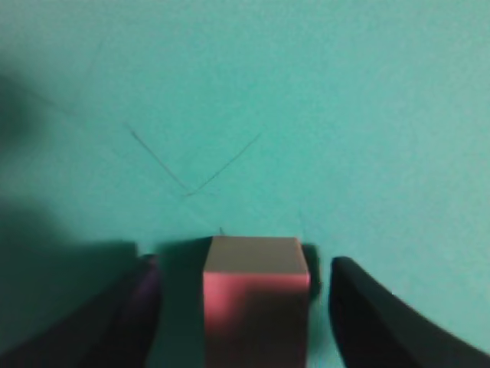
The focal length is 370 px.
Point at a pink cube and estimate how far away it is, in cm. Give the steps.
Position in the image: (256, 276)
Edge pixels: (204, 302), (308, 302)
Size in the image = 308 - 204 = 104 px
True size ≈ 2.9 cm
Distance from the camera = focal length * true size / size in the image = 370 * 2.9 / 104 = 10.3 cm
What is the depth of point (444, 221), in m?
0.14
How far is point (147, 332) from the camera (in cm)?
10.4
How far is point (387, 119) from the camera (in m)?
0.13
